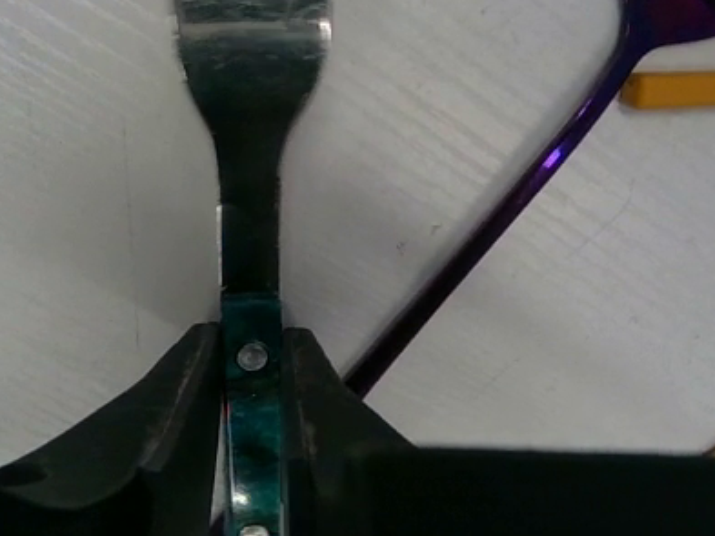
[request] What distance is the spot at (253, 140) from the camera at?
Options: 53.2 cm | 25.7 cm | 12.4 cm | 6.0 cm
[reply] 12.4 cm
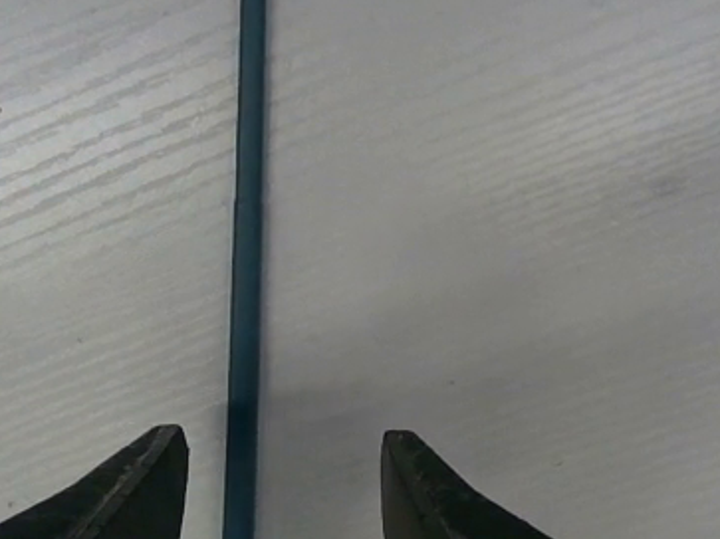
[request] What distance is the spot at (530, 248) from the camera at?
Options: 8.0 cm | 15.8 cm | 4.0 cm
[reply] 15.8 cm
